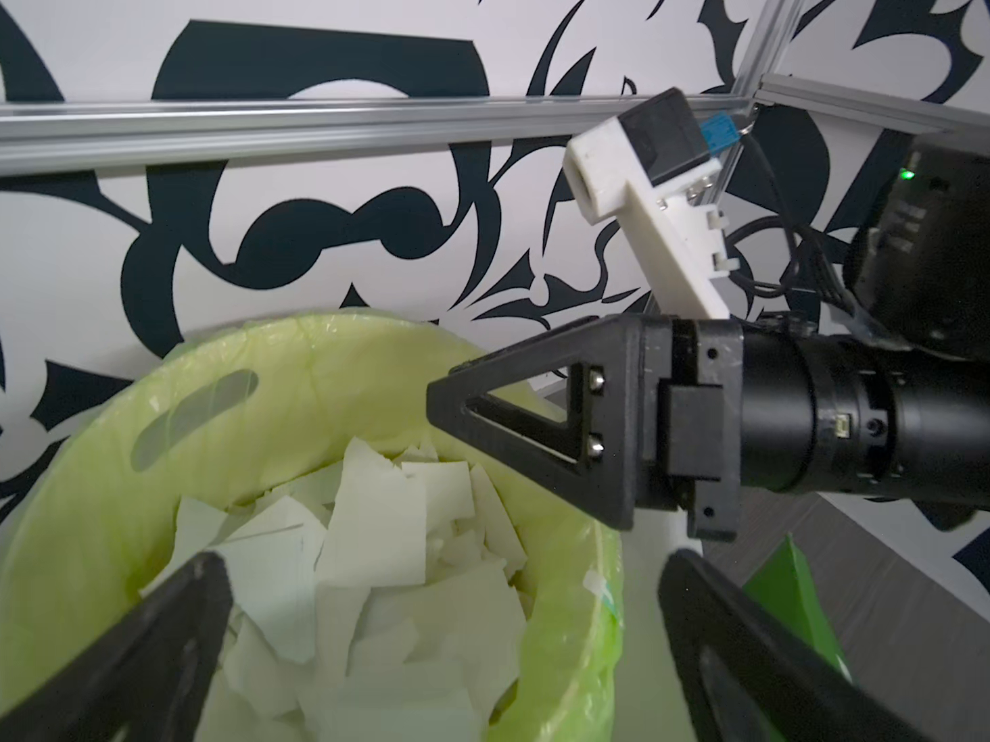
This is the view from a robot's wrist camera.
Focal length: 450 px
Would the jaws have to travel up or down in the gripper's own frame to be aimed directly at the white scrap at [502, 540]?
down

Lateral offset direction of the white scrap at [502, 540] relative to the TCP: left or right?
right

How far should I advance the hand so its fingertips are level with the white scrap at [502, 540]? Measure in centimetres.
15

